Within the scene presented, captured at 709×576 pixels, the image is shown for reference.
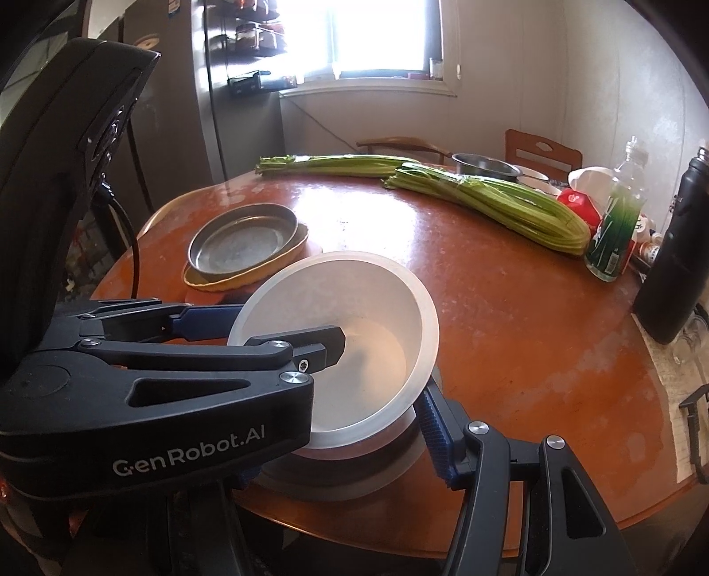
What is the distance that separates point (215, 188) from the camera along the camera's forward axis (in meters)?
0.61

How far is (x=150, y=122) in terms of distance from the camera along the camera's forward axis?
2.354ft

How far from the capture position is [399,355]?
0.16 meters

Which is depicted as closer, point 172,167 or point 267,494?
point 267,494

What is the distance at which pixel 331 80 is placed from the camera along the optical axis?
106.0cm

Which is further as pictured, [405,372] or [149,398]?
[405,372]

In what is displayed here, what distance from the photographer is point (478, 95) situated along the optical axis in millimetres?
946

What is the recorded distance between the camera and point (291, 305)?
0.17m

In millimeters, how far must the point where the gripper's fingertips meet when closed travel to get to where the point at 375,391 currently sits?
26

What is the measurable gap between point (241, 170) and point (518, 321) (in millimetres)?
1176

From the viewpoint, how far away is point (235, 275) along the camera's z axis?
9.94 inches

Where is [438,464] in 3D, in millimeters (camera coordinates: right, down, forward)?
(29, 52, 74)

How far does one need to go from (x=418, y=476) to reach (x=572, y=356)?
0.644 feet

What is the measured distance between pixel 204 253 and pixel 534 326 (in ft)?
1.28

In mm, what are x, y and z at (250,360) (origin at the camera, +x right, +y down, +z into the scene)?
(-29, 17, 75)

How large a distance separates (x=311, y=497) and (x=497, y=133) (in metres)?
1.55

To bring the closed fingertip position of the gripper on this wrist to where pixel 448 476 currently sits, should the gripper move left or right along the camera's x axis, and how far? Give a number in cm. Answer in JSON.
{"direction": "right", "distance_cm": 2.8}

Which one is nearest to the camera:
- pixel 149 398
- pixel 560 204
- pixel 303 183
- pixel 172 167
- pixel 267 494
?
pixel 149 398

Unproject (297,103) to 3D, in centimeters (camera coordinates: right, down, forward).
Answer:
(-28.2, -107.7, 116.3)

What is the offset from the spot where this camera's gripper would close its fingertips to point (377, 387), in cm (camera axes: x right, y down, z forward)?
(1.4, 1.1, 1.9)

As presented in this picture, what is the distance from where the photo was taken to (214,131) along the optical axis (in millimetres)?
797

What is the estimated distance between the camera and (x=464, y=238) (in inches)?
14.39

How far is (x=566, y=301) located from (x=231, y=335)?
357mm

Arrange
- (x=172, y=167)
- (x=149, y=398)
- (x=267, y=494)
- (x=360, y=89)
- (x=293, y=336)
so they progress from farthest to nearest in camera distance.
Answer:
(x=360, y=89) → (x=172, y=167) → (x=267, y=494) → (x=293, y=336) → (x=149, y=398)

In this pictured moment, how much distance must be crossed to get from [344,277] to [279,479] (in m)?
0.12

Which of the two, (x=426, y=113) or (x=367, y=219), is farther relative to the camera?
(x=426, y=113)

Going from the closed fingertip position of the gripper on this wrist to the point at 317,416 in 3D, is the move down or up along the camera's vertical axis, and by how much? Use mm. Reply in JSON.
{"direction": "down", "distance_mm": 27}
